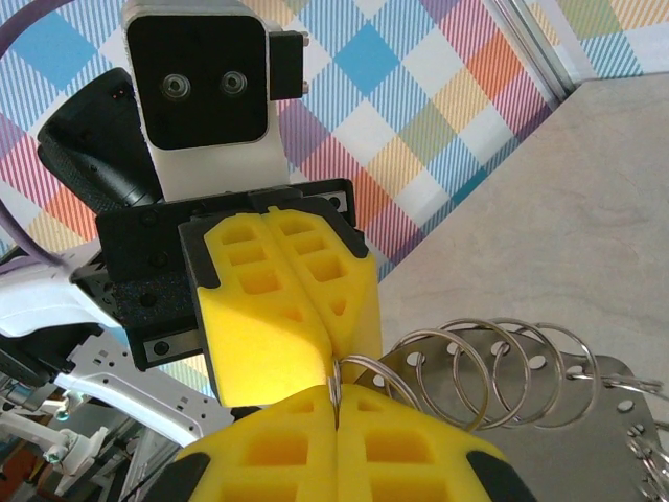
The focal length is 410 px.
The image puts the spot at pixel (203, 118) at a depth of 6 inches.
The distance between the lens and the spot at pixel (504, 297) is 21 inches.
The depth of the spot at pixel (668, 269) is 16 inches.
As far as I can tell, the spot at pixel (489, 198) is 27 inches from the camera.
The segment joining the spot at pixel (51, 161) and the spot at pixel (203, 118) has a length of 4 inches.
